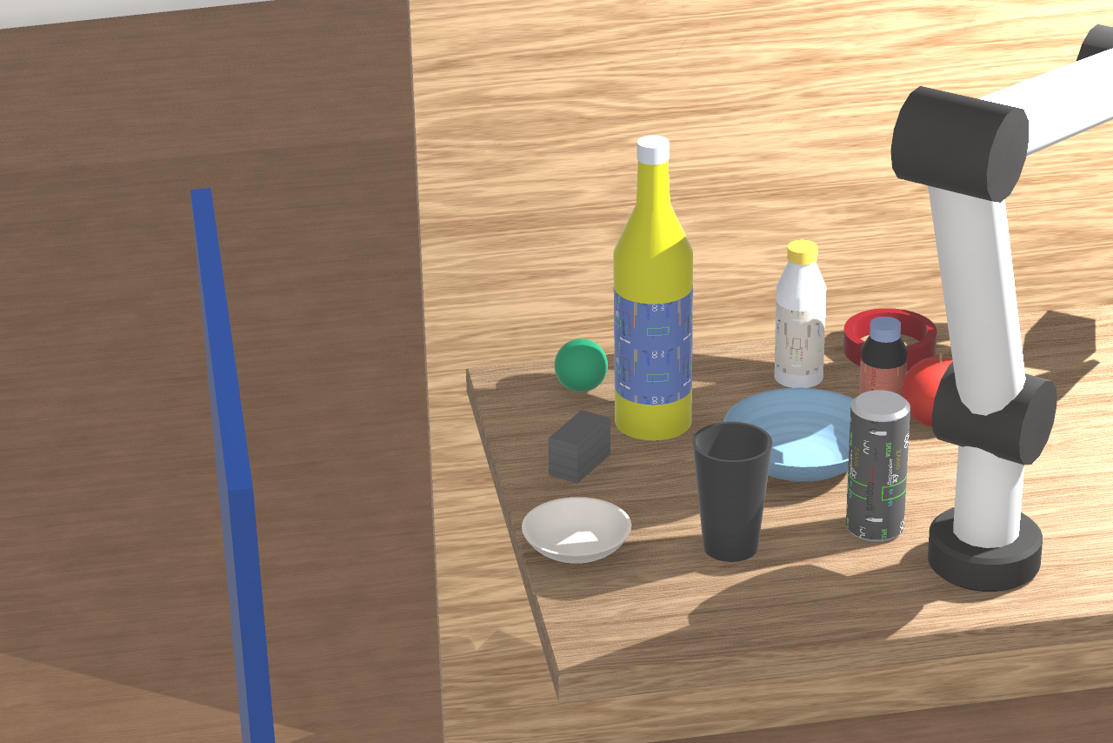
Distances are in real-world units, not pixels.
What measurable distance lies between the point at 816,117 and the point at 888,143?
0.311 feet

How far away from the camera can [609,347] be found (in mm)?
3059

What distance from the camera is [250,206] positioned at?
4757 millimetres

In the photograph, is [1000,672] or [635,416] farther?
[1000,672]

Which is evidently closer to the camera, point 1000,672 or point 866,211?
point 866,211

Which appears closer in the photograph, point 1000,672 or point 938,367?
point 938,367

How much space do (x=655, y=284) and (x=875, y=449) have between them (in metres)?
0.280

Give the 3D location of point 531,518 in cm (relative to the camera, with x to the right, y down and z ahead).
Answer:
(-2.3, 13.4, 241.9)

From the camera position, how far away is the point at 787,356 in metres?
2.651

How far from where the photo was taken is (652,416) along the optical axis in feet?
8.418

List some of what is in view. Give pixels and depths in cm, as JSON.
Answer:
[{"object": "block", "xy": [579, 446], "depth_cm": 249.4}, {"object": "can", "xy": [877, 465], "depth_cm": 236.7}]

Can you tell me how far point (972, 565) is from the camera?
2.322 metres

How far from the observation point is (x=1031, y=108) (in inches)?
84.06

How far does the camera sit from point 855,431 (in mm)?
2366

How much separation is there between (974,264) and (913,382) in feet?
1.436

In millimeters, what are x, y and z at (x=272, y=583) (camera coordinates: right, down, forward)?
(-395, 295, 3678)

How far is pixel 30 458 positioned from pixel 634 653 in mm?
1933

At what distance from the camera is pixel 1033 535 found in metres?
2.351
